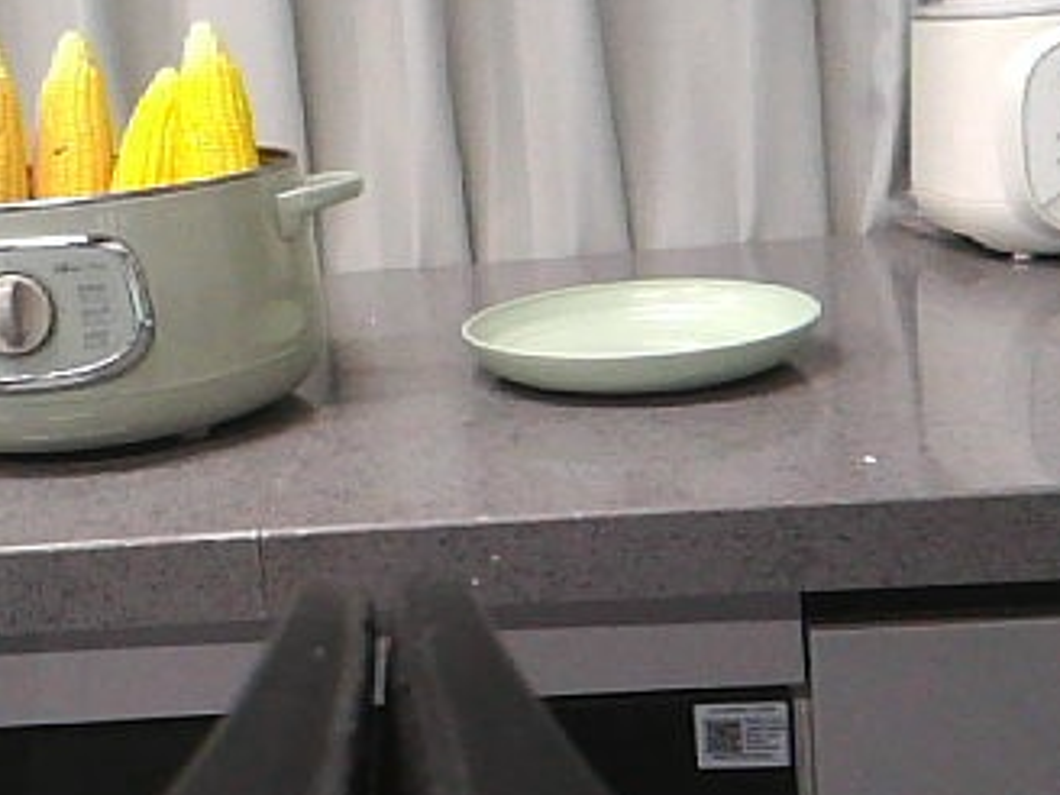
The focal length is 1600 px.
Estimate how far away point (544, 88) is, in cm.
126.9
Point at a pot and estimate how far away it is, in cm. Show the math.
Location: (121, 318)
Endpoints: (89, 199), (113, 443)
Span in the image = √((113 − 89)² + (443 − 199)²) = 245 px
True span ≈ 12.2 cm
Depth = focal length × true span / span in the image = 1600 × 12.2 / 245 = 79.7 cm
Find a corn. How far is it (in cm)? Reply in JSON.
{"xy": [72, 143], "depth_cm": 94.0}
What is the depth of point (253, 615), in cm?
68.7
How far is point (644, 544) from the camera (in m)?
0.666
